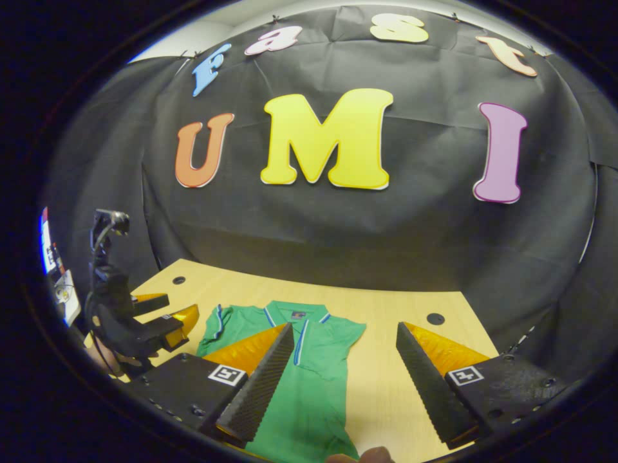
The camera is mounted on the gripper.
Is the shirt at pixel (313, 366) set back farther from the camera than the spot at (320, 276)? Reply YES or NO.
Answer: NO.
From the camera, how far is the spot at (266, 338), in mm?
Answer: 121 millimeters from the camera.
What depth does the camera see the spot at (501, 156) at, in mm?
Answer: Close to 297 millimeters.
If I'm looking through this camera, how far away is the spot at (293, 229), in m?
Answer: I'd estimate 0.577 meters.
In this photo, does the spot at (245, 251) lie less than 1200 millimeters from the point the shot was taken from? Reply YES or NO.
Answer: YES.
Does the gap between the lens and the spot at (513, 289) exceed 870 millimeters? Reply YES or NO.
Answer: NO.
